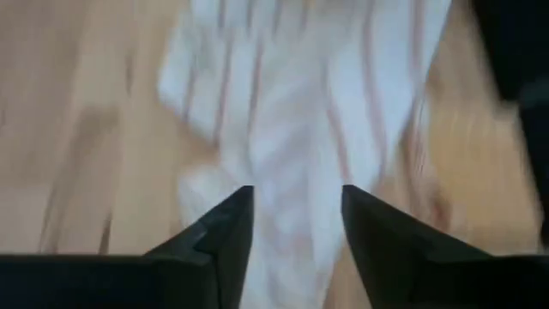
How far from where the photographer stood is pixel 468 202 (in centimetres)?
35.3

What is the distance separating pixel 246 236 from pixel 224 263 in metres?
0.03

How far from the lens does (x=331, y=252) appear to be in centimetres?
28.3

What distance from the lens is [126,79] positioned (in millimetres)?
254

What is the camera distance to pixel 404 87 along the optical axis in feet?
1.31

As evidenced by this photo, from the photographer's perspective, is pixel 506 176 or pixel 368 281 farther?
pixel 506 176

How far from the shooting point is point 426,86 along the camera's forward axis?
1.381ft

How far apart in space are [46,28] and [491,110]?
1.918 ft

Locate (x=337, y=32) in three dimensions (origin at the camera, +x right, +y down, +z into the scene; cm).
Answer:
(8.9, -16.9, 38.1)

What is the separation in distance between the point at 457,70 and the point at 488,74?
8.6cm

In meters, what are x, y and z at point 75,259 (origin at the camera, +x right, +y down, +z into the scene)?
(-0.025, 0.013, 0.035)

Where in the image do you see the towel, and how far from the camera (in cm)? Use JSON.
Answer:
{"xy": [295, 129], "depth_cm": 30.9}

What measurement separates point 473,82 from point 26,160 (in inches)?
23.89

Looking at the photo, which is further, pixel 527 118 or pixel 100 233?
pixel 527 118

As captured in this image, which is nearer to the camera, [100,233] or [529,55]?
[100,233]

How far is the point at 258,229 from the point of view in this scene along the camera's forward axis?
0.26 metres

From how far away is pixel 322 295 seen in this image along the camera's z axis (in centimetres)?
26.6

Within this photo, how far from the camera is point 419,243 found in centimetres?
6.3
